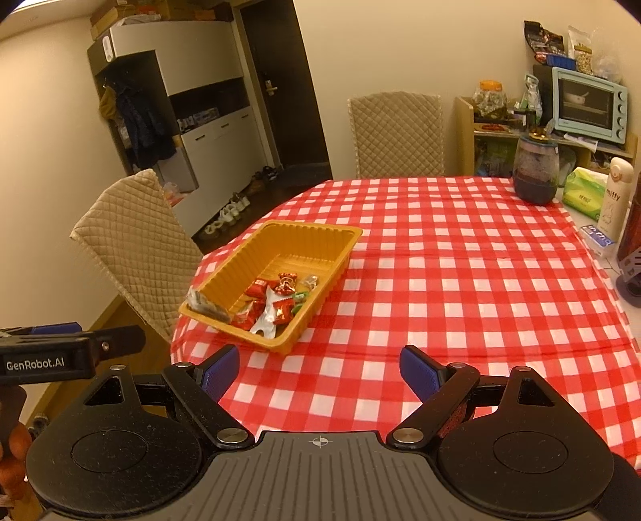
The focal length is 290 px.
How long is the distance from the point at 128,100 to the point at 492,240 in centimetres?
245.5

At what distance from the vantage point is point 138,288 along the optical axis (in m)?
0.898

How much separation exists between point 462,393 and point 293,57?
348.1 centimetres

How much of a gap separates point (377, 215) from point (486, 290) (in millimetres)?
323

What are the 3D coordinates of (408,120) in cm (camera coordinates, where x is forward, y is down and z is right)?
(119.1, -71.2, 40.5)

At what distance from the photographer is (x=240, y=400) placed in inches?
14.58

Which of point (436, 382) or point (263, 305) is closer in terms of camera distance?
point (436, 382)

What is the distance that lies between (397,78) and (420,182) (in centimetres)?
88.7

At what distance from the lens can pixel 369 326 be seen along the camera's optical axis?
0.431 m

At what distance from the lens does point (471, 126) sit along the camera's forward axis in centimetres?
97.9

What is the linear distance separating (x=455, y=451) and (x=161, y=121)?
2.590 meters

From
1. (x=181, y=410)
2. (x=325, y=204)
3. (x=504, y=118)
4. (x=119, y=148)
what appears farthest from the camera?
(x=119, y=148)

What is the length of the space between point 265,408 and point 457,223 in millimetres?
518

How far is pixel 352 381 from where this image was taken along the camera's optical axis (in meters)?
0.365

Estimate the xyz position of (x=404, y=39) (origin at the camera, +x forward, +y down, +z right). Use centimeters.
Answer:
(109.6, -117.4, 41.9)

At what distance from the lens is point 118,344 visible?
152 millimetres

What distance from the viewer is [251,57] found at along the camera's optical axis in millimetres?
2630

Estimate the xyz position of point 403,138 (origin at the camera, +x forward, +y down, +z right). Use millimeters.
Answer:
(1242, -640, 384)

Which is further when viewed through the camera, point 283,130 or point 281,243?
point 283,130

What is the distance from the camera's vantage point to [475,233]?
0.552 metres

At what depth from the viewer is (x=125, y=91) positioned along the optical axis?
62.72 inches

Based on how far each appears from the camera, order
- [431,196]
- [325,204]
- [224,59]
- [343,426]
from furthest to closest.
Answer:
[224,59]
[325,204]
[431,196]
[343,426]

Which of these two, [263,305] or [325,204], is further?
[325,204]
